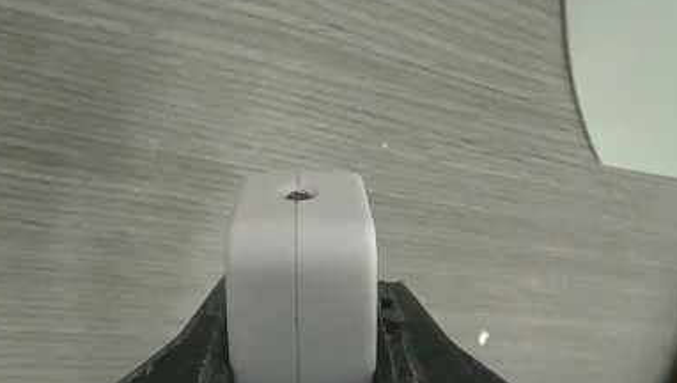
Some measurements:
farther from camera: the spot at [484, 158] than the spot at [15, 107]? True or false?
true

Which has the lower depth value, the spot at [201, 101] or the spot at [654, 327]?
The spot at [201, 101].

Camera distance of the spot at [210, 367]?
Close to 4 inches.

